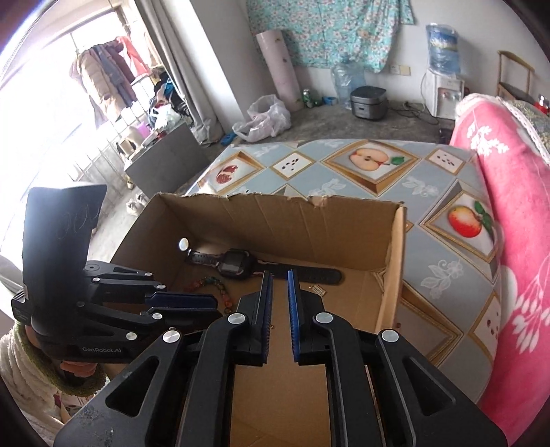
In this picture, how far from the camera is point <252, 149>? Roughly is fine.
The camera is 45 cm from point <252, 149>.
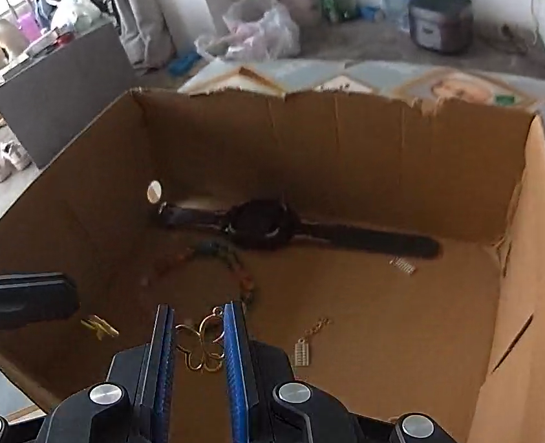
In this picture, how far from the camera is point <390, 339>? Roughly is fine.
The camera is 23 cm from point <390, 339>.
